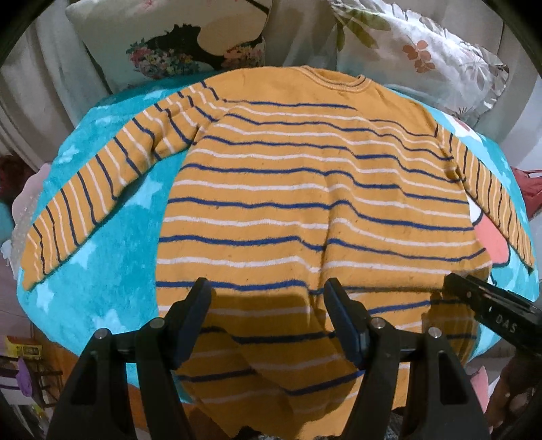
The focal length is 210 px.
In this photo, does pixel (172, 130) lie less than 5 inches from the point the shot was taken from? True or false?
False.
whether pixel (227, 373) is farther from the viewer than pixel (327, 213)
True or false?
False.
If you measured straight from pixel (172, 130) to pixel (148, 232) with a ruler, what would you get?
roughly 5.2 inches
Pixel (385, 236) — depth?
Around 7.0 inches.
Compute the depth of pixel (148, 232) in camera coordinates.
The camera is 7.2 inches from pixel (148, 232).
